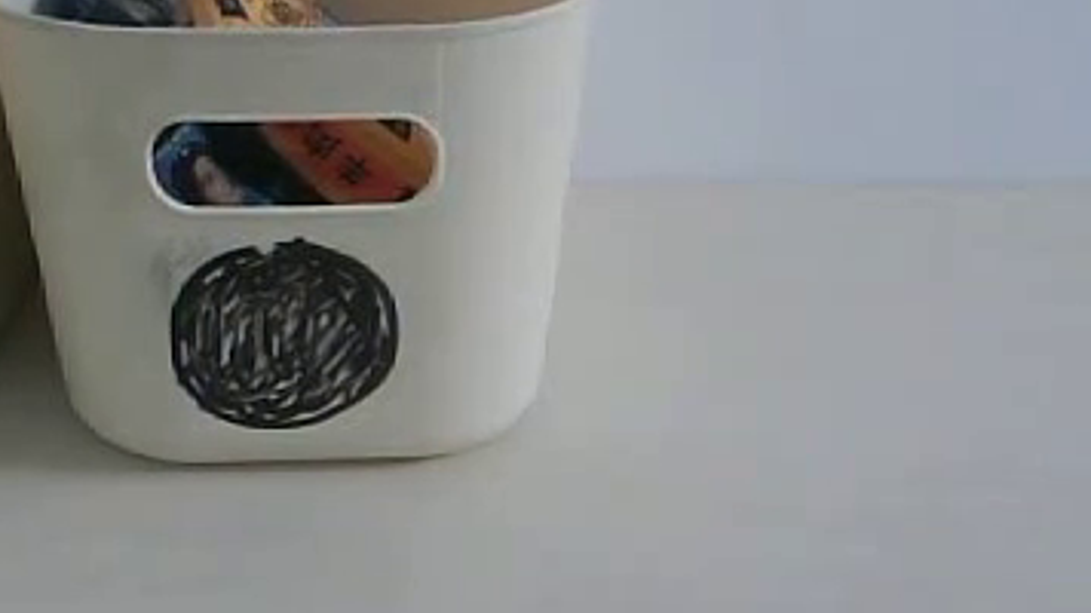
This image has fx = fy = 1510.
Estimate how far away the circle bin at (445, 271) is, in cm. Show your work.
Actual size: about 15.9 cm
Opposite edges: (16, 153), (571, 153)
Size in the image = 571 - 16 = 555 px
Depth = focal length * actual size / size in the image = 1510 * 15.9 / 555 = 43.3 cm
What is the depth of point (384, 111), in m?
0.40
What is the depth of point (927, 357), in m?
0.55
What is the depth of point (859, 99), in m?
0.65
